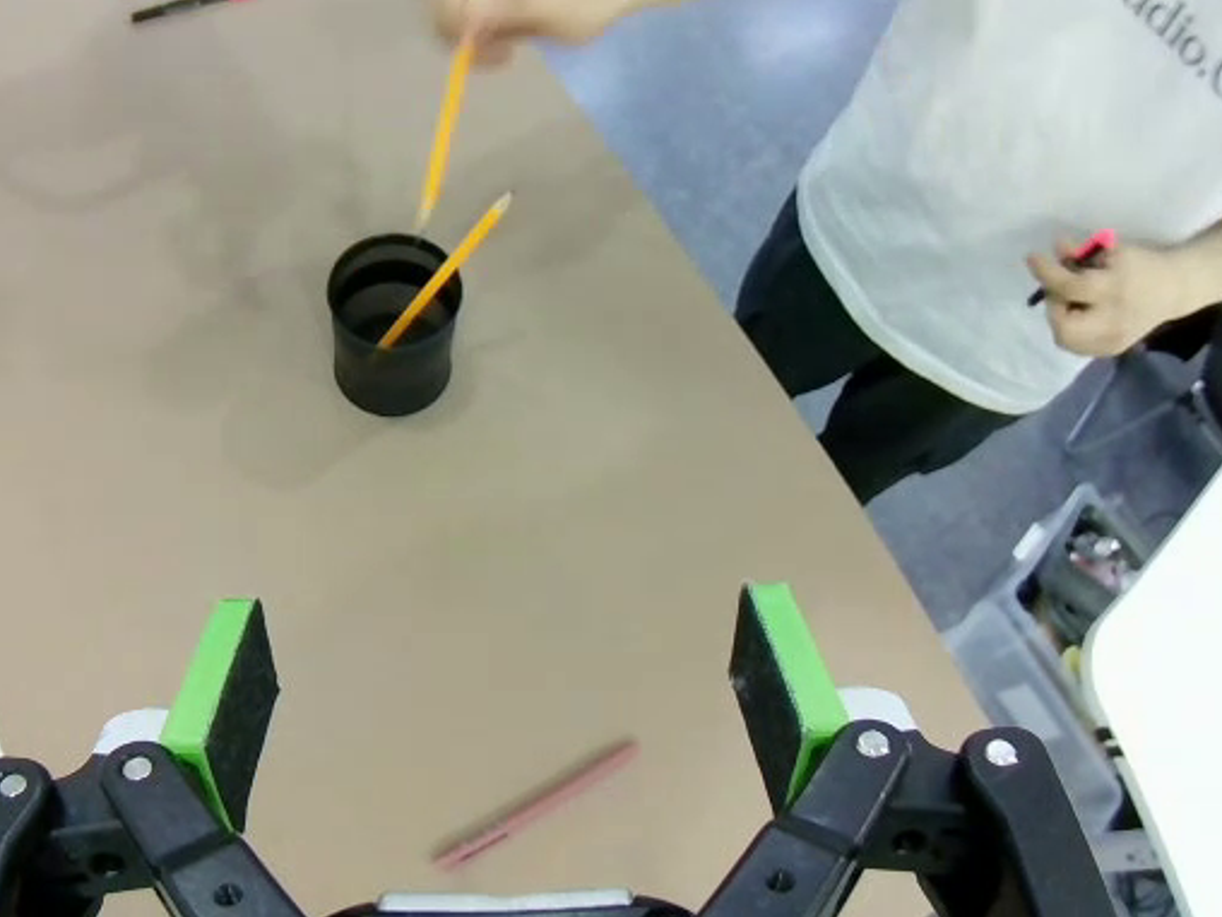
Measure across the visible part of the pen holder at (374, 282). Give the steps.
Physical size ~ 12.0 cm
Edge pixels: (395, 234), (395, 415)
Apparent size = 415 - 234 = 181 px
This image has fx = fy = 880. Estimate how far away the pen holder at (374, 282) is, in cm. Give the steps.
Distance from the camera = focal length * physical size / apparent size = 880 * 12.0 / 181 = 58.3 cm
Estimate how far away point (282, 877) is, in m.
0.446
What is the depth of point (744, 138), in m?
2.067
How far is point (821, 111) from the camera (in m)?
2.151
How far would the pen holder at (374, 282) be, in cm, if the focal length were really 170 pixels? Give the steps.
Distance from the camera = focal length * physical size / apparent size = 170 * 12.0 / 181 = 11.3 cm
